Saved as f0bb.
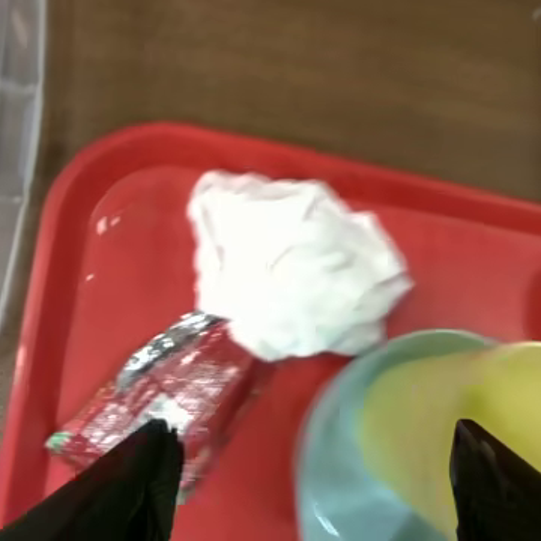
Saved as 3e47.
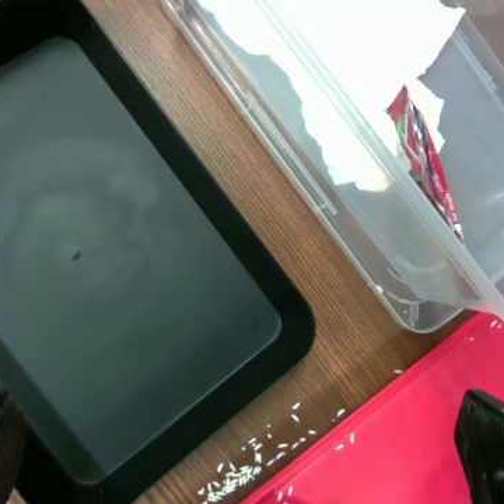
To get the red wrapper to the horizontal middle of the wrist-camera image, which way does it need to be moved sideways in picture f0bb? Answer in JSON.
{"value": "right"}

